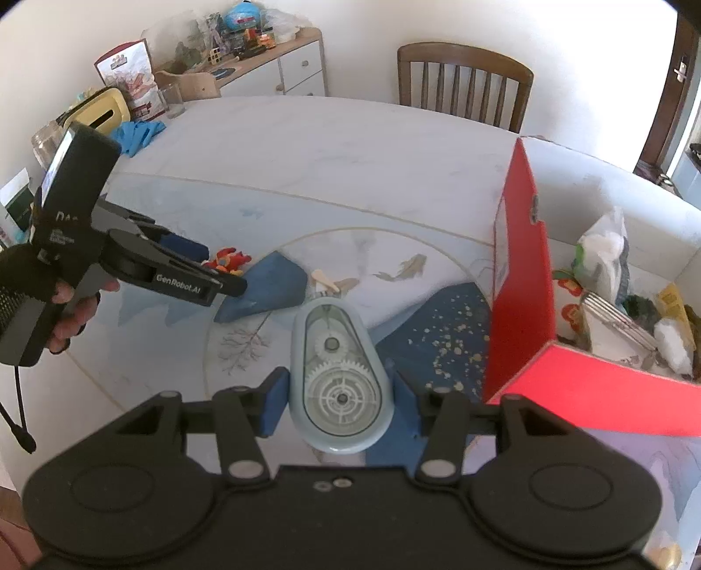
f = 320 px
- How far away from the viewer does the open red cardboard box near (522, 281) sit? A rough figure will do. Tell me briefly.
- The open red cardboard box near (522, 281) sits about 19 centimeters away.
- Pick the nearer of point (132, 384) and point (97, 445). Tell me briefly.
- point (97, 445)
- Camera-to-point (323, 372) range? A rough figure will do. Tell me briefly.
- Its depth is about 14 centimeters.
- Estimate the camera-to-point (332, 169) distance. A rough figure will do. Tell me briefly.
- 40 centimeters.
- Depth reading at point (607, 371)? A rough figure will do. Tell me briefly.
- Estimated at 12 centimeters.
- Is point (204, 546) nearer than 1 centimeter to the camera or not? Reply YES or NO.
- NO.
